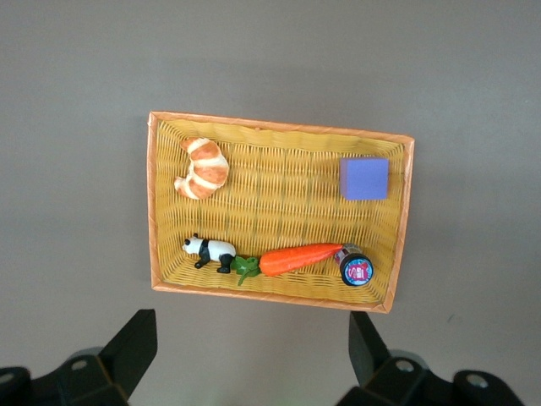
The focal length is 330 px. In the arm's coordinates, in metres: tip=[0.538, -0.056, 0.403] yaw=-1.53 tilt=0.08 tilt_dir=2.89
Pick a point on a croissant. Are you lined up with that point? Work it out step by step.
Croissant: pixel (209, 167)
Where the gripper would land: (272, 204)
Gap right in the picture: about -0.093 m
Gap up in the picture: about 0.068 m
Picture right, in the arm's axes = (cos(yaw), sin(yaw)) = (cos(-1.53), sin(-1.53)) = (0.041, -0.999)
Picture up, in the arm's axes = (-sin(yaw), cos(yaw)) = (0.999, 0.041)
Move = gap right * picture right + gap up * picture up = -0.093 * (0.041, -0.999) + 0.068 * (0.999, 0.041) = (0.064, 0.096) m
Goal = tip + move = (0.538, -0.056) + (0.064, 0.096) = (0.602, 0.040) m
Distance to move = sqrt(0.064^2 + 0.096^2) = 0.115 m
Lined up (within 0.02 m)? 0.115 >= 0.02, so no
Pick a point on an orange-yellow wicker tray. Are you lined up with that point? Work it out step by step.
Orange-yellow wicker tray: pixel (281, 200)
Where the gripper would land: (272, 204)
Gap right in the picture: about 0.015 m
Gap up in the picture: about 0.005 m
Picture right, in the arm's axes = (cos(yaw), sin(yaw)) = (cos(-1.53), sin(-1.53)) = (0.041, -0.999)
Picture up, in the arm's axes = (-sin(yaw), cos(yaw)) = (0.999, 0.041)
Move = gap right * picture right + gap up * picture up = 0.015 * (0.041, -0.999) + 0.005 * (0.999, 0.041) = (0.006, -0.015) m
Goal = tip + move = (0.538, -0.056) + (0.006, -0.015) = (0.544, -0.071) m
Distance to move = sqrt(0.006^2 + (-0.015)^2) = 0.016 m
Lined up (within 0.02 m)? 0.016 < 0.02, so yes
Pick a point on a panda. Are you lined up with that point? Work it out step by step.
Panda: pixel (211, 249)
Where the gripper would land: (272, 204)
Gap right in the picture: about -0.102 m
Gap up in the picture: about -0.070 m
Picture right, in the arm's axes = (cos(yaw), sin(yaw)) = (cos(-1.53), sin(-1.53)) = (0.041, -0.999)
Picture up, in the arm's axes = (-sin(yaw), cos(yaw)) = (0.999, 0.041)
Move = gap right * picture right + gap up * picture up = -0.102 * (0.041, -0.999) + (-0.070) * (0.999, 0.041) = (-0.074, 0.099) m
Goal = tip + move = (0.538, -0.056) + (-0.074, 0.099) = (0.464, 0.043) m
Distance to move = sqrt((-0.074)^2 + 0.099^2) = 0.124 m
Lined up (within 0.02 m)? 0.124 >= 0.02, so no
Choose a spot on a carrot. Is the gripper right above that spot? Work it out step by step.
Carrot: pixel (284, 260)
Where the gripper would land: (272, 204)
Gap right in the picture: about 0.018 m
Gap up in the picture: about -0.090 m
Picture right, in the arm's axes = (cos(yaw), sin(yaw)) = (cos(-1.53), sin(-1.53)) = (0.041, -0.999)
Picture up, in the arm's axes = (-sin(yaw), cos(yaw)) = (0.999, 0.041)
Move = gap right * picture right + gap up * picture up = 0.018 * (0.041, -0.999) + (-0.090) * (0.999, 0.041) = (-0.089, -0.022) m
Goal = tip + move = (0.538, -0.056) + (-0.089, -0.022) = (0.449, -0.078) m
Distance to move = sqrt((-0.089)^2 + (-0.022)^2) = 0.092 m
Lined up (within 0.02 m)? 0.092 >= 0.02, so no
